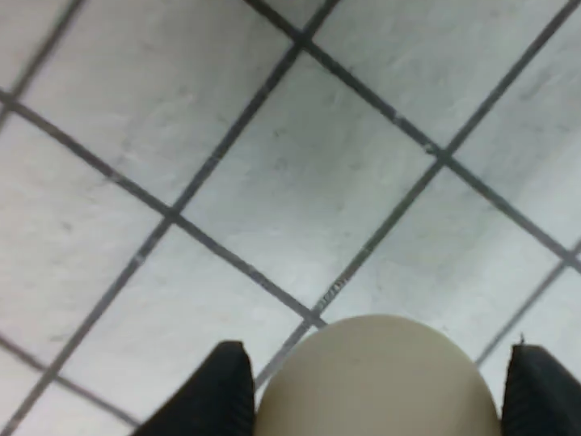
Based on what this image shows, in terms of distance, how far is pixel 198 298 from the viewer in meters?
0.17

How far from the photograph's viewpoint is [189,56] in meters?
0.16

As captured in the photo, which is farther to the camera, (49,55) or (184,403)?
(49,55)

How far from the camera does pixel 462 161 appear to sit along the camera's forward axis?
16.0 cm

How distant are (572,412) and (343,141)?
0.09 meters

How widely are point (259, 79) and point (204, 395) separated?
0.262ft

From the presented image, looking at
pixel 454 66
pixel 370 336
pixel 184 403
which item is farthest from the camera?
pixel 454 66

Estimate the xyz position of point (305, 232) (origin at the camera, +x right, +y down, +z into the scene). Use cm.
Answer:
(0.3, 0.3, 16.6)

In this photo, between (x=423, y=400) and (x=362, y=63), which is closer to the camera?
(x=423, y=400)

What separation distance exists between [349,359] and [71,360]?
0.09 m

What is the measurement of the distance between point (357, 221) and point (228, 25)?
1.99 inches

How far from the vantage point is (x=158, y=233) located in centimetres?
16.8

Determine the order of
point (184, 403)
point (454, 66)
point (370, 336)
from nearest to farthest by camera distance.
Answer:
point (184, 403)
point (370, 336)
point (454, 66)

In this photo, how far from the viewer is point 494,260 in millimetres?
165

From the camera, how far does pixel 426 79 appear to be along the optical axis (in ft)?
0.51

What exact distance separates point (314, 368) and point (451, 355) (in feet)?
0.07

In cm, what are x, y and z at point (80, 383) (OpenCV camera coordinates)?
(-4.9, 3.9, 17.8)

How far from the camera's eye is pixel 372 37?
0.15 metres

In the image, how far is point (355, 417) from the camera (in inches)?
4.31

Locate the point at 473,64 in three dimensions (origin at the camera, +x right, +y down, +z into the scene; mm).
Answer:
(39, -33, 154)

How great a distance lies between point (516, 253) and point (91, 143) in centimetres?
9.8

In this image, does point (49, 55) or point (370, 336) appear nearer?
point (370, 336)

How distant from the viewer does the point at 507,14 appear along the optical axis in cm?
15.1
